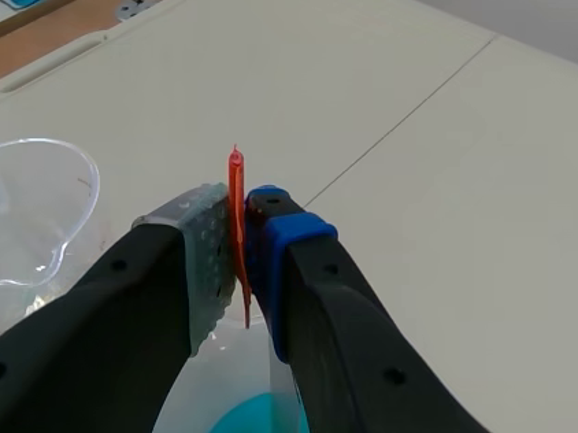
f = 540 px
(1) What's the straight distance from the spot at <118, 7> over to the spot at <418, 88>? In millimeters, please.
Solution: About 692 mm.
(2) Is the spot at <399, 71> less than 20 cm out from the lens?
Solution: no
